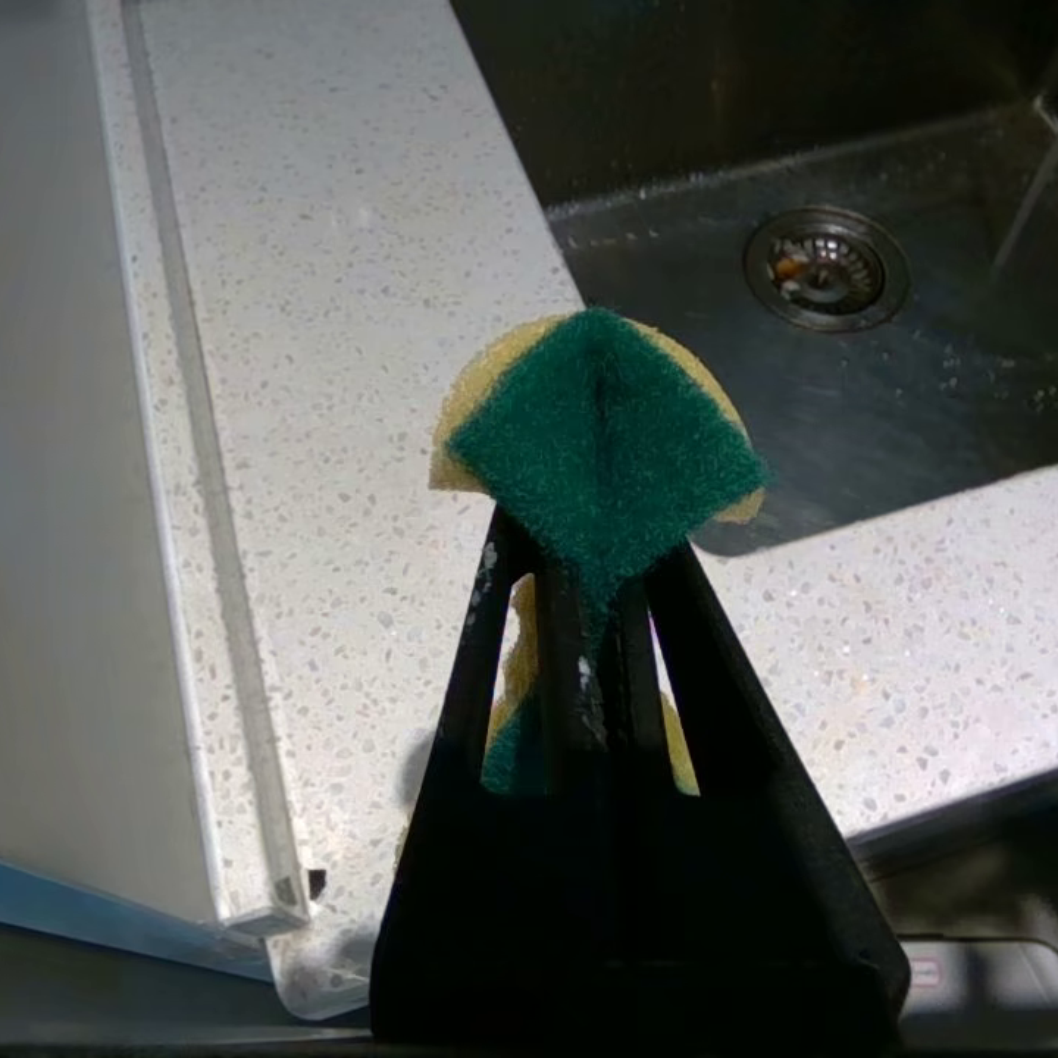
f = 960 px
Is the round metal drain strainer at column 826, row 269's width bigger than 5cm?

yes

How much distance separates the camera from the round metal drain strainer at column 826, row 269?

69.8cm

